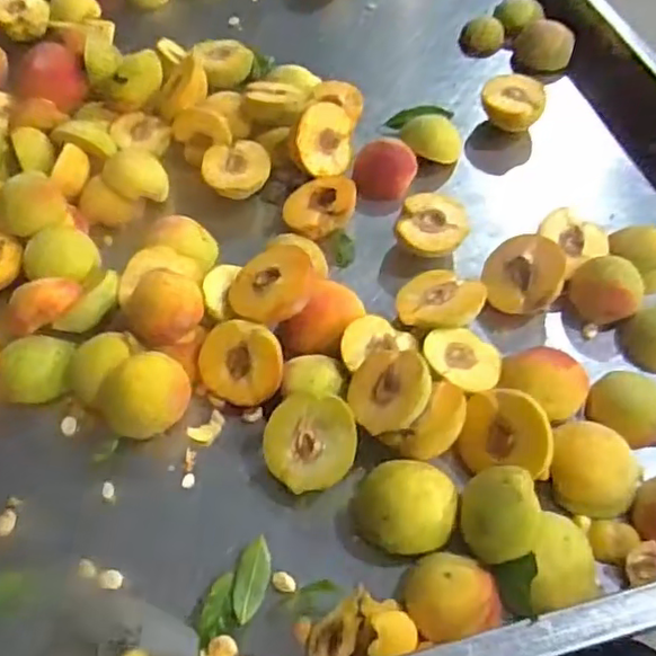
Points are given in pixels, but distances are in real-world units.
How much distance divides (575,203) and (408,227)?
21.9 cm

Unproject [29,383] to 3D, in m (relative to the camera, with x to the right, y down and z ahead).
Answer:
(-0.217, 0.041, 0.503)

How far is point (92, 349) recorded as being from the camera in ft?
1.626

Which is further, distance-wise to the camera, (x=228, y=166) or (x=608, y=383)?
(x=228, y=166)

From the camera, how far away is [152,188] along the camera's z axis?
2.051 feet

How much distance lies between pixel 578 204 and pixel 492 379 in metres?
0.285

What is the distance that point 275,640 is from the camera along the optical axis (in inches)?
16.03

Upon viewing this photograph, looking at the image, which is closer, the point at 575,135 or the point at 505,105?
the point at 505,105

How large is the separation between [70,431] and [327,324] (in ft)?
0.665

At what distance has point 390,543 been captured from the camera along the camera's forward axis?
1.403 ft

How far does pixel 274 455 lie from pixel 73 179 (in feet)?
1.054

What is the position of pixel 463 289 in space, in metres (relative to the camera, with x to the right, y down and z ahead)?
(0.106, -0.030, 0.537)

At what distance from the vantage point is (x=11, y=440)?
496 millimetres

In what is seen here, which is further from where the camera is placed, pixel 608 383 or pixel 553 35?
pixel 553 35

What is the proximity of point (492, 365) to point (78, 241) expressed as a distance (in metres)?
0.345

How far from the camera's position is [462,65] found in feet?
2.506

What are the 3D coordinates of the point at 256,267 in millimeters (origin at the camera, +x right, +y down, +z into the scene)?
(-54, -46, 523)

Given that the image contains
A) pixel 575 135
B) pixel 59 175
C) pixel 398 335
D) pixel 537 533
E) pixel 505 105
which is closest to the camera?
pixel 537 533

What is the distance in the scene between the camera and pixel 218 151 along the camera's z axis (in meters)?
0.634

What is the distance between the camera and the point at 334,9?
2.752 ft

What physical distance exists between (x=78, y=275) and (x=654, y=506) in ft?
1.511

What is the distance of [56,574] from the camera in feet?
1.422

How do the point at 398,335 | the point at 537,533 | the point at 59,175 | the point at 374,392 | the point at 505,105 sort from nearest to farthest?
1. the point at 537,533
2. the point at 374,392
3. the point at 398,335
4. the point at 59,175
5. the point at 505,105
